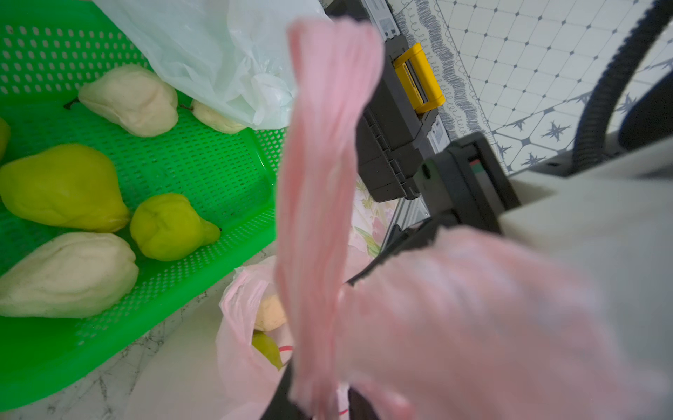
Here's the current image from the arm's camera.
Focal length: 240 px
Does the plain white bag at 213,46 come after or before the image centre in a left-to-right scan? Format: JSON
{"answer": "before"}

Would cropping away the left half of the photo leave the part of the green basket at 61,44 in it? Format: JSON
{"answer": "no"}

